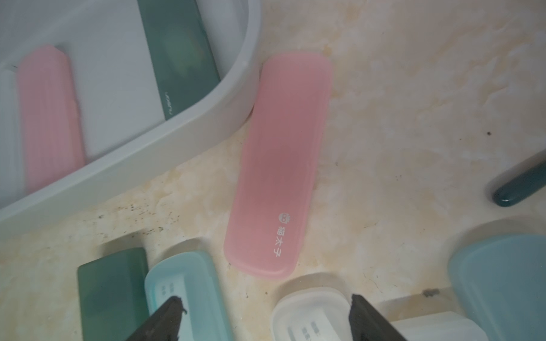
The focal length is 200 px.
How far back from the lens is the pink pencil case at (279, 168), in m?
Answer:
~0.213 m.
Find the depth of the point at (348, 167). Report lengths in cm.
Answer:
~20.4 cm.
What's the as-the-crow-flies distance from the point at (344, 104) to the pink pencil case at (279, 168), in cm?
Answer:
~9.3 cm.
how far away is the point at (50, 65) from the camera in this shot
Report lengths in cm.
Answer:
~27.8 cm.
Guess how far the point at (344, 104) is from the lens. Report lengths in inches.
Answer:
~8.6 in.
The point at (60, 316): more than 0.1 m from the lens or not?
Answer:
Yes.
